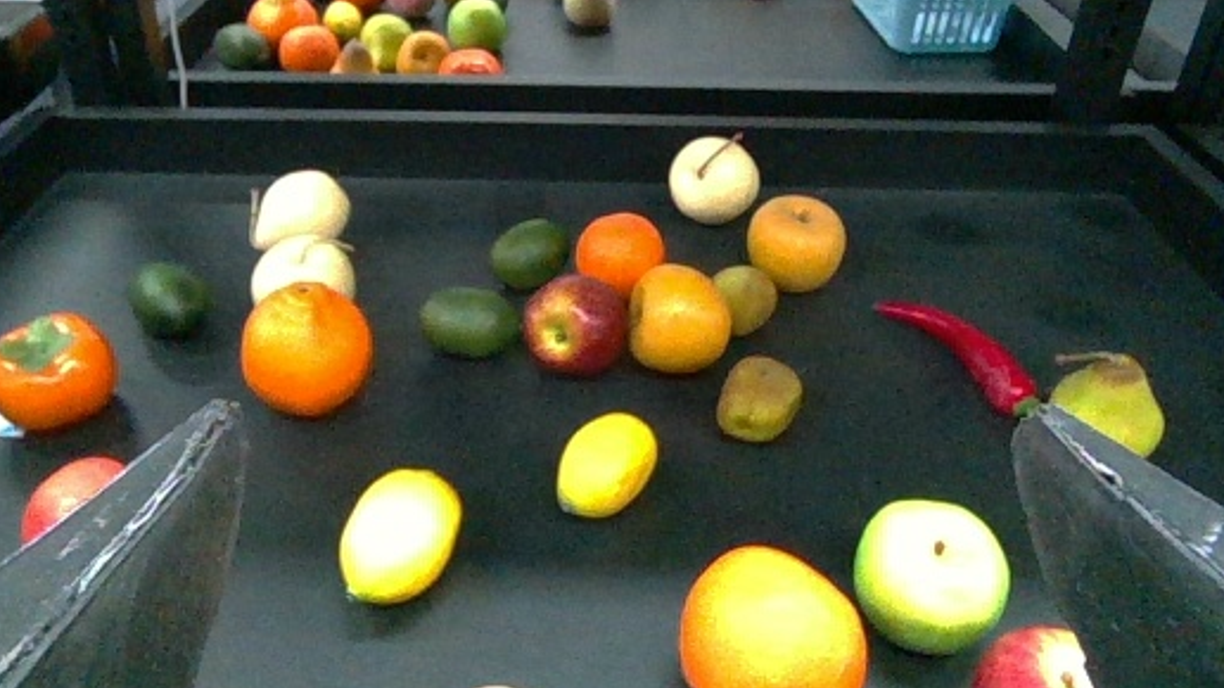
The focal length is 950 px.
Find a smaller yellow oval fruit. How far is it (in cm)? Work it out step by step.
Pixel: (606, 461)
Endpoints: (561, 509), (647, 423)
Size in the image = sqrt((647 - 561)^2 + (509 - 423)^2) = 122 px
Real size ≈ 8.3 cm
Depth = focal length * real size / size in the image = 950 * 8.3 / 122 = 64.6 cm
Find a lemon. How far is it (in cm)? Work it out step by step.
Pixel: (399, 537)
Endpoints: (376, 604), (421, 469)
Size in the image = sqrt((421 - 376)^2 + (604 - 469)^2) = 142 px
Real size ≈ 8.4 cm
Depth = focal length * real size / size in the image = 950 * 8.4 / 142 = 56.2 cm
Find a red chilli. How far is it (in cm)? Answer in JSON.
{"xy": [995, 364], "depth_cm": 73.7}
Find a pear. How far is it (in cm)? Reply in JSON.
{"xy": [1108, 402], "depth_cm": 64.4}
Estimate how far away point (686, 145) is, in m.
1.022
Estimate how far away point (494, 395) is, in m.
0.739
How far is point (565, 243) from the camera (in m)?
0.870
